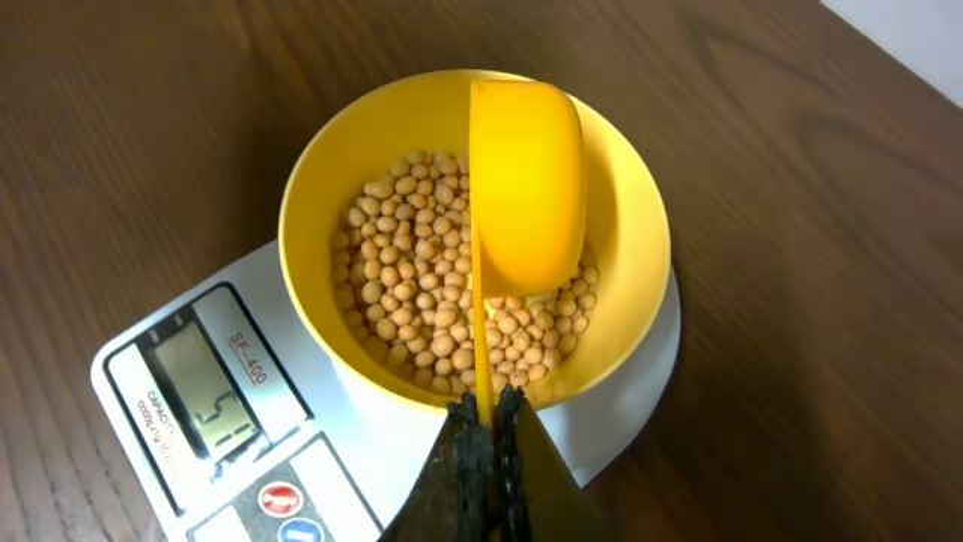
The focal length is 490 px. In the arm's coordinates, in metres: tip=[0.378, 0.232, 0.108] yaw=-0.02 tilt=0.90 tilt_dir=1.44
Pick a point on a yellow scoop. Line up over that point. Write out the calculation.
Yellow scoop: pixel (525, 179)
Going straight down, the gripper lands at: (475, 447)
Gap right in the picture ≈ 0.011 m
Gap up in the picture ≈ 0.061 m
Picture right, in the arm's axes = (cos(yaw), sin(yaw)) = (cos(-0.02), sin(-0.02)) = (1.000, -0.020)
Picture up, in the arm's axes = (-sin(yaw), cos(yaw)) = (0.020, 1.000)
Move = gap right × picture right + gap up × picture up = 0.011 × (1.000, -0.020) + 0.061 × (0.020, 1.000) = (0.012, 0.061) m
New position = tip + move = (0.378, 0.232) + (0.012, 0.061) = (0.390, 0.293) m
Distance to move = √(0.012² + 0.061²) = 0.062 m
Lined up already (within 0.02 m)? 0.062 ≥ 0.02, so no
